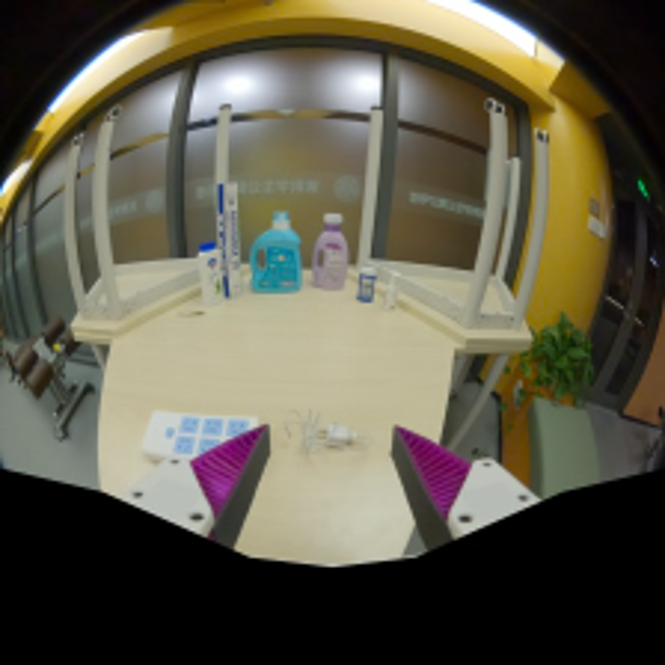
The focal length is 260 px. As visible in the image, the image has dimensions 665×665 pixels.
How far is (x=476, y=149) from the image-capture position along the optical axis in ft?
3.01

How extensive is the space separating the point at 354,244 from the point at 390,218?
0.22 m

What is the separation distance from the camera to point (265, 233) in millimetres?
807

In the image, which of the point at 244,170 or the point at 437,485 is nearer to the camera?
the point at 437,485

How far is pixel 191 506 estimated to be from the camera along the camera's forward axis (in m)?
0.06

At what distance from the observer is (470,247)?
4.042 ft

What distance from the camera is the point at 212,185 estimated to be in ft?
3.22

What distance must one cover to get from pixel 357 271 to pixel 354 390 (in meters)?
0.68

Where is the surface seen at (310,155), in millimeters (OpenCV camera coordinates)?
(-100, -777, 955)

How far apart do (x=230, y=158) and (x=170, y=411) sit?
3.556 feet

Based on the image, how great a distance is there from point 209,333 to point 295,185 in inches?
30.93

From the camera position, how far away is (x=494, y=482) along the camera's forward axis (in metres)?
0.07

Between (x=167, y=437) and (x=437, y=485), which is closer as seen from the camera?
(x=437, y=485)

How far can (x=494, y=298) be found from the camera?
1010 millimetres

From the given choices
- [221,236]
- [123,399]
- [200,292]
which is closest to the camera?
[123,399]

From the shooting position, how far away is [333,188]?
1050 millimetres

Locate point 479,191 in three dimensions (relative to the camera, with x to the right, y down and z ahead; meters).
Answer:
(0.768, -0.735, 1.051)

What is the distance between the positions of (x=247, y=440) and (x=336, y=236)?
82.9cm

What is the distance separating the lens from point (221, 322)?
0.70 m

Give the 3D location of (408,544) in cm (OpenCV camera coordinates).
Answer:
(32.5, 92.1, 78.8)

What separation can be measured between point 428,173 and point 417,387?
1.04 m

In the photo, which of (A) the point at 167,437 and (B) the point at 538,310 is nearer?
(A) the point at 167,437

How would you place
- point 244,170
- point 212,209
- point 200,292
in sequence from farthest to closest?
point 212,209
point 244,170
point 200,292
